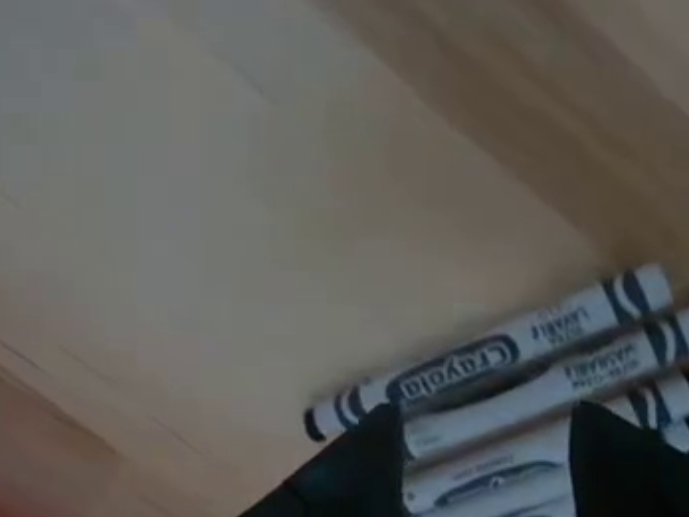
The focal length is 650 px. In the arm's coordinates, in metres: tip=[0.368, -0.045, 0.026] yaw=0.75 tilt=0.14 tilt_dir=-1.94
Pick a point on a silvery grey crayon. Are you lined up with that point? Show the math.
Silvery grey crayon: pixel (622, 300)
Going straight down, the gripper lands at: (497, 351)
Gap right in the image ≈ 0.024 m
Gap up in the image ≈ 0.012 m
Image right, in the arm's axes = (cos(yaw), sin(yaw)) = (cos(0.75), sin(0.75)) = (0.732, 0.682)
Image up, in the arm's axes = (-sin(yaw), cos(yaw)) = (-0.682, 0.732)
Move = gap right · image right + gap up · image up = 0.024 · (0.732, 0.682) + 0.012 · (-0.682, 0.732) = (0.009, 0.025) m
Target = tip + move = (0.368, -0.045) + (0.009, 0.025) = (0.377, -0.020) m
Distance to move = √(0.009² + 0.025²) = 0.027 m
Lined up (within 0.02 m)? 0.027 ≥ 0.02, so no
